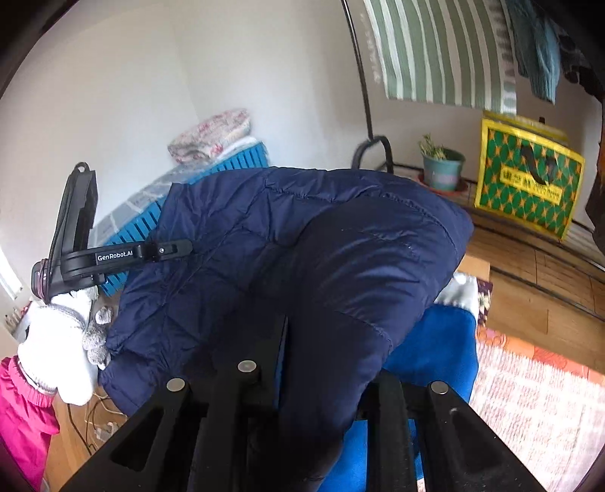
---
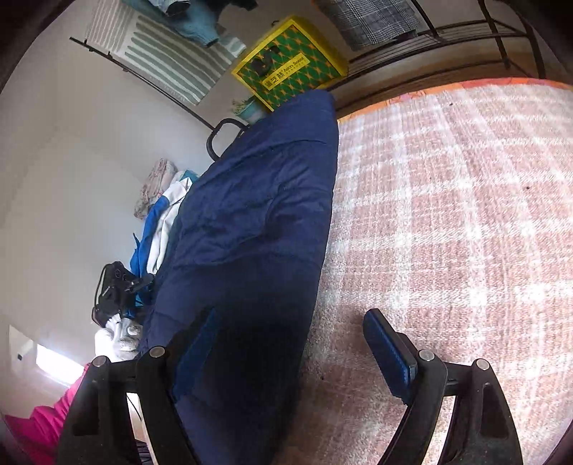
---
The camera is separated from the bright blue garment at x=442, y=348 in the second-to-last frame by 14cm.
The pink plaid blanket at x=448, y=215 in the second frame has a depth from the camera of 12cm.
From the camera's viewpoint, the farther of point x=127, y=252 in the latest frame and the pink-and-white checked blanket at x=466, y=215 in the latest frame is point x=127, y=252 in the latest frame.
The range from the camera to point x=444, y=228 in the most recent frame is 12cm.
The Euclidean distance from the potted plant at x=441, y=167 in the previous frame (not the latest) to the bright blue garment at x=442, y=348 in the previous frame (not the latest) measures 66cm.
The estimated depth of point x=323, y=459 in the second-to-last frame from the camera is 6cm.
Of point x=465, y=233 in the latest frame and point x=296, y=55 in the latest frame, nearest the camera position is point x=465, y=233 in the latest frame.
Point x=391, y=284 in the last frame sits 13cm from the camera.
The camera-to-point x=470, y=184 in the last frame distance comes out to 11cm.
